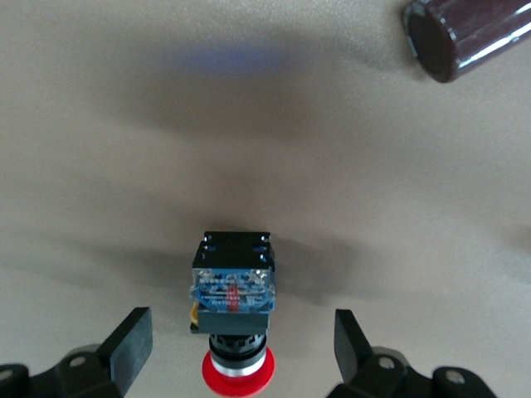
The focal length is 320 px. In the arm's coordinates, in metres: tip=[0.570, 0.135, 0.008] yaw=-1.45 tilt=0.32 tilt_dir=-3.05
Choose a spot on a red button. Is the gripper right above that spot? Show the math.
Red button: at (234, 324)
Where the gripper would land: (246, 317)
Gap right in the image ≈ -0.005 m
Gap up in the image ≈ 0.012 m, after correcting for the viewing angle (in raw pixels, the point is below the landing spot)
Image right, in the arm's axes = (cos(yaw), sin(yaw)) = (cos(-1.45), sin(-1.45)) = (0.121, -0.993)
Image up, in the arm's axes = (-sin(yaw), cos(yaw)) = (0.993, 0.121)
Move = gap right × image right + gap up × image up = -0.005 × (0.121, -0.993) + 0.012 × (0.993, 0.121) = (0.011, 0.006) m
Target = tip + move = (0.570, 0.135) + (0.011, 0.006) = (0.581, 0.141) m
Length of the move = √(0.011² + 0.006²) = 0.013 m
Lined up (within 0.02 m)? 0.013 < 0.02, so yes
